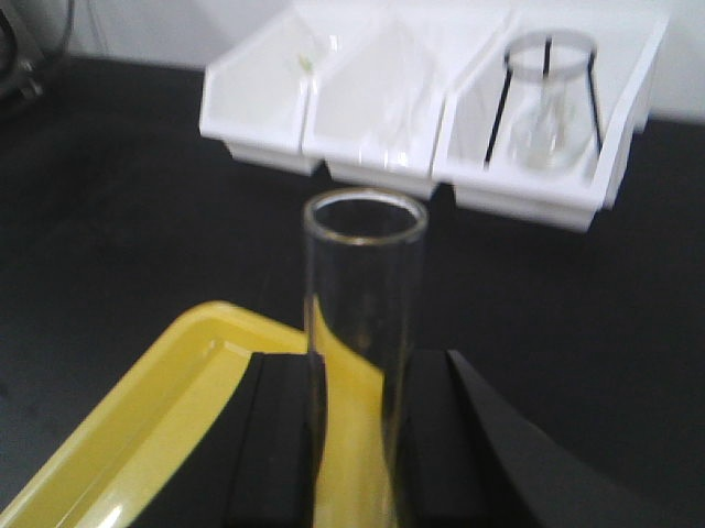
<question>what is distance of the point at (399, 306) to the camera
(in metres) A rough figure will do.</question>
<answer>I'd say 0.09 metres.</answer>
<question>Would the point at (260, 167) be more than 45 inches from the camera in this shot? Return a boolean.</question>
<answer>False</answer>
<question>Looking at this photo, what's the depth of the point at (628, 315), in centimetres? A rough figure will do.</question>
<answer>It's roughly 44 centimetres from the lens.</answer>
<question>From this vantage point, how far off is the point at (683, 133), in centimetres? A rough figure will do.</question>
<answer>59 centimetres from the camera.</answer>
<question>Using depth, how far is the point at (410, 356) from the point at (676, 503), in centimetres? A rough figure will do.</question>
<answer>The distance is about 33 centimetres.</answer>
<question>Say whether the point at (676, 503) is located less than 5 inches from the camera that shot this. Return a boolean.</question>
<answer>False</answer>
